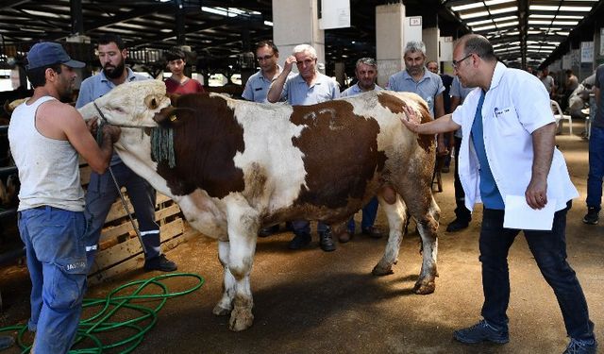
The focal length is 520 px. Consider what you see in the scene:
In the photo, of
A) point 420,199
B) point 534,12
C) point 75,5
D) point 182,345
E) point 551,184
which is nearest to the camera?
point 551,184

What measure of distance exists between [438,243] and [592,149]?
7.03ft

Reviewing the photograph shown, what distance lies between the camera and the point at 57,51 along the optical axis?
2795mm

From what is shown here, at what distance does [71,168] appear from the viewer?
281 centimetres

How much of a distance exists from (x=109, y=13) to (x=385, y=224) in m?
16.6

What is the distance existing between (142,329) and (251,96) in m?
2.70

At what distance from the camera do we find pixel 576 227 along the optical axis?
5848 millimetres

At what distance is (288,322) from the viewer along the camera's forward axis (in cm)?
375

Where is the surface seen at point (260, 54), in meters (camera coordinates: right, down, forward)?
(-0.41, -1.22, 5.20)

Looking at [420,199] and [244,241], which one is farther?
[420,199]

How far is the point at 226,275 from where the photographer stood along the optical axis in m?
3.98

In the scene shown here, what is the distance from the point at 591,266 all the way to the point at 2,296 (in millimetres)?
5085

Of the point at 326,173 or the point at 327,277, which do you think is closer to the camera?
the point at 326,173

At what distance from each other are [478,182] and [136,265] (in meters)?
3.39

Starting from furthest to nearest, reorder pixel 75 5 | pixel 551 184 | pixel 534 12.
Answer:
1. pixel 534 12
2. pixel 75 5
3. pixel 551 184

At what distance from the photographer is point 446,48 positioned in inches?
725

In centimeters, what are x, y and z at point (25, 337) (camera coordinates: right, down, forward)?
(-194, 113, 367)

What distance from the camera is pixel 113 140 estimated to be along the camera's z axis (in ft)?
11.0

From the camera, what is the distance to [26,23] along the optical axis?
19562 mm

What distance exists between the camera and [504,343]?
3285mm

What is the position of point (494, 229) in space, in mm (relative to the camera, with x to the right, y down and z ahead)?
(1144, 315, 3117)

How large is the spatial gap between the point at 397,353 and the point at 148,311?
75.3 inches

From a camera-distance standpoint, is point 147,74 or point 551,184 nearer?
point 551,184
